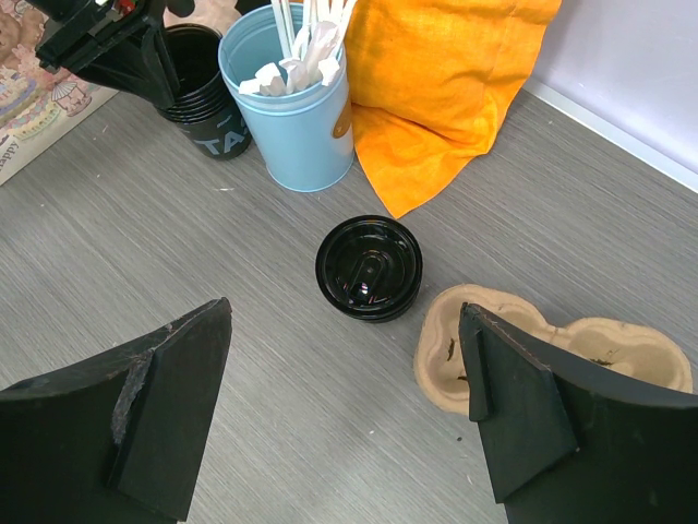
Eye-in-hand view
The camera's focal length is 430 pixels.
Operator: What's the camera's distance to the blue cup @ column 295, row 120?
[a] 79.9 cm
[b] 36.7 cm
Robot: b
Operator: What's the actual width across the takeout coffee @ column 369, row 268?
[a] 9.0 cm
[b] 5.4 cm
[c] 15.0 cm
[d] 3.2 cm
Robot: a
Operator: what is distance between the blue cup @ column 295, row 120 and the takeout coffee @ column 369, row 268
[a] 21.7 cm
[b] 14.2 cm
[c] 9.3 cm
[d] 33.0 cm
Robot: b
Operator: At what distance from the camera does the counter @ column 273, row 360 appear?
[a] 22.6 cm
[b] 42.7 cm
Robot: b
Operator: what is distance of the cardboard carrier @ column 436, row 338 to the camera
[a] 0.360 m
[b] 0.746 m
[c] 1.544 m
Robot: a
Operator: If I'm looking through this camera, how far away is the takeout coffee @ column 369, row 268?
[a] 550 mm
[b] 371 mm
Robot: b
